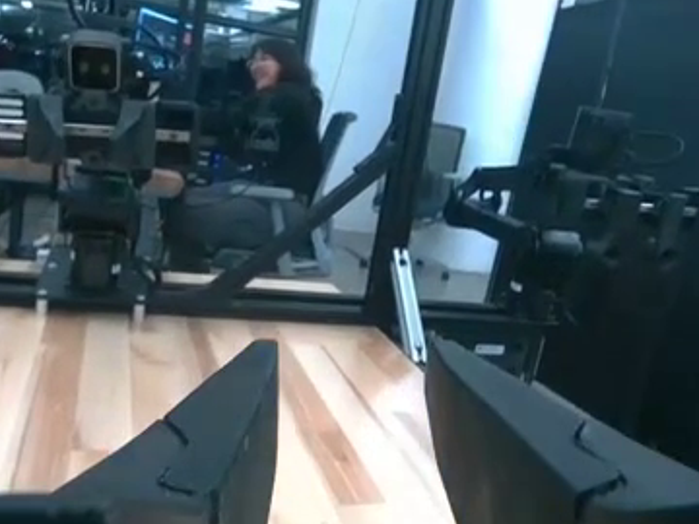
Which is farther out, the spot at pixel (x=39, y=367) or the spot at pixel (x=2, y=35)?
the spot at pixel (x=2, y=35)

Looking at this photo, what's the depth of the spot at pixel (x=14, y=422)?
about 46.0 cm

Which is the more faraway one, the spot at pixel (x=249, y=451) or the spot at pixel (x=484, y=10)?
the spot at pixel (x=484, y=10)

Which is nearer in depth, the spot at pixel (x=529, y=90) or the spot at pixel (x=408, y=431)?
the spot at pixel (x=408, y=431)

